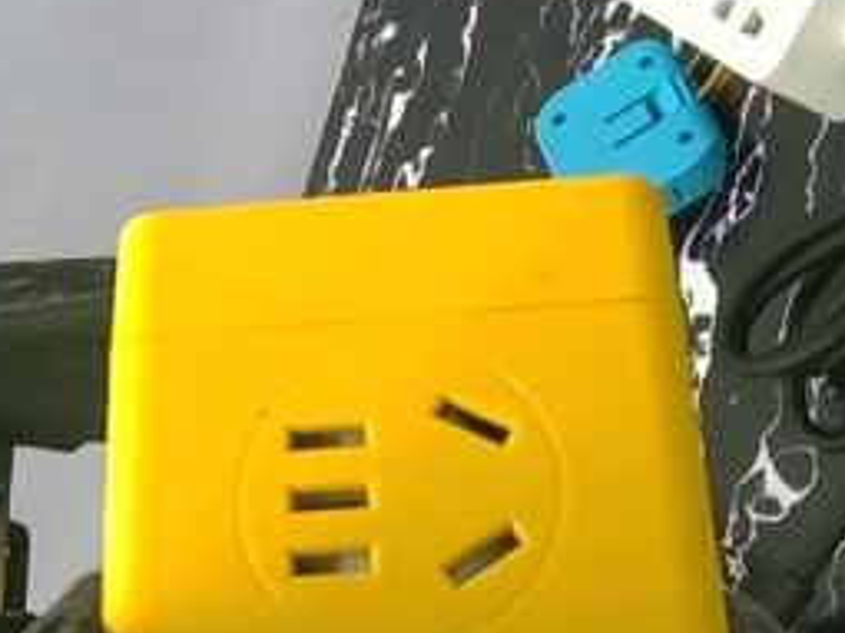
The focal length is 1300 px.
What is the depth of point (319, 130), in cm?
69.4
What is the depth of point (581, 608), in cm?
11.8
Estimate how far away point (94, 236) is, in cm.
72.4
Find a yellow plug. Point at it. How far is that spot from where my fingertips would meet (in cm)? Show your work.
Where the fingertips would meet: at (431, 614), depth: about 14.9 cm
Yellow plug: at (409, 538), depth: about 12.1 cm
Forward = object depth - fingertip depth = 12.1 - 14.9 = -2.8 cm
Right of the fingertips: about -0.2 cm
Down from the fingertips: about -1.1 cm
Distance = sqrt(forward^2 + right^2 + down^2) = sqrt((-2.8)^2 + (-0.2)^2 + (-1.1)^2) = 3.0 cm
